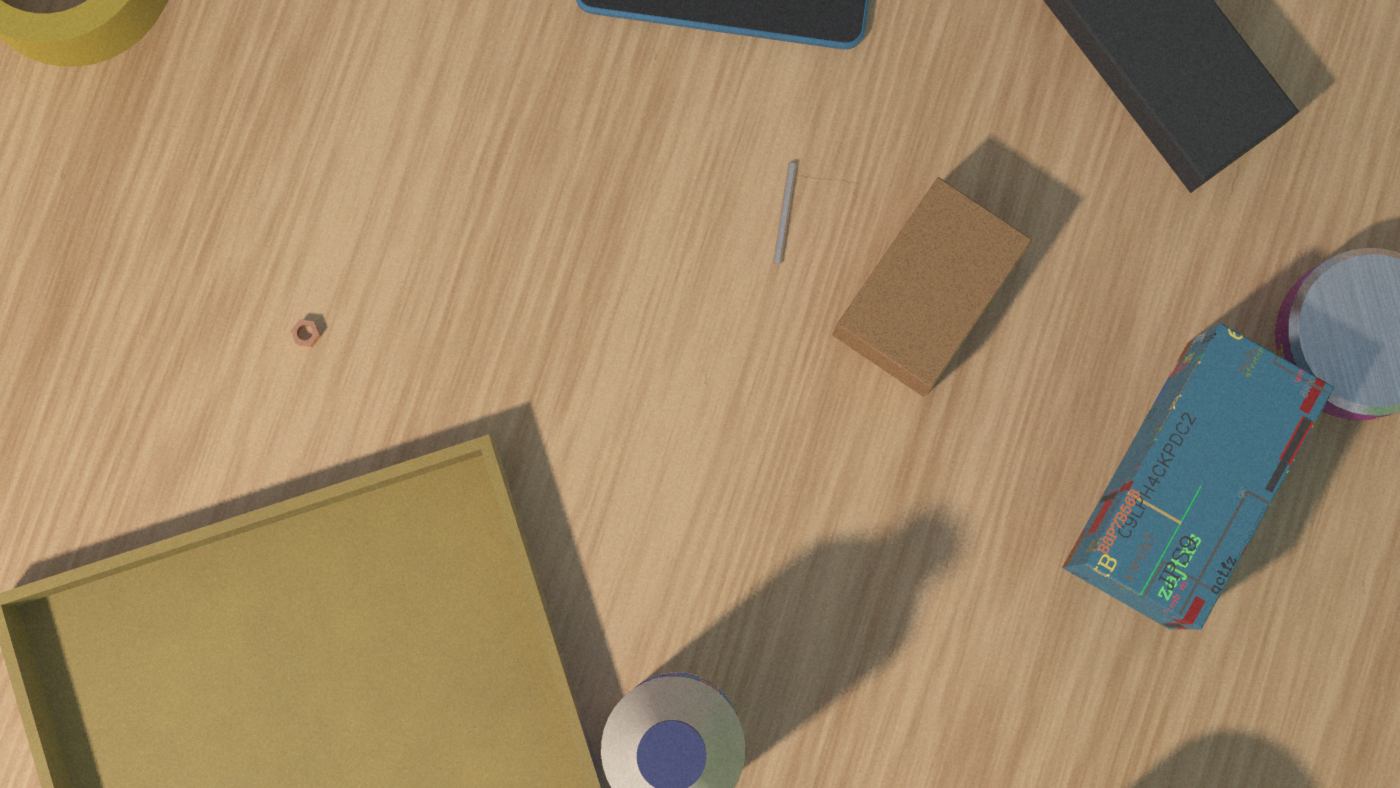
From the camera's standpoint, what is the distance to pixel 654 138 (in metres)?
1.140

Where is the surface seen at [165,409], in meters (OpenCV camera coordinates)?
(-0.275, 0.008, 1.125)

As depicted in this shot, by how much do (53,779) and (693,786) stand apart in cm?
33.8

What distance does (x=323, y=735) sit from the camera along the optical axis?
3.622 feet

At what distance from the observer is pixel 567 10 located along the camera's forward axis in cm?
114.7

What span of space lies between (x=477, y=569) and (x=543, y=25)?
286 millimetres

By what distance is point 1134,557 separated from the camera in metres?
1.043

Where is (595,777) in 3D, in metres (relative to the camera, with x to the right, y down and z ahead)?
(-0.051, 0.188, 1.073)

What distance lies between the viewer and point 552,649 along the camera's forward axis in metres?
1.080

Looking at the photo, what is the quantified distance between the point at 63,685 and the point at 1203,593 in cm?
56.9

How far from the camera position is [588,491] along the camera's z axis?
112.0cm

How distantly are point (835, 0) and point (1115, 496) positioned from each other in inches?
11.65

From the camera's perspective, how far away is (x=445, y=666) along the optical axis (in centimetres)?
110.8

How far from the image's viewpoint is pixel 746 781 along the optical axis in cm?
110.4
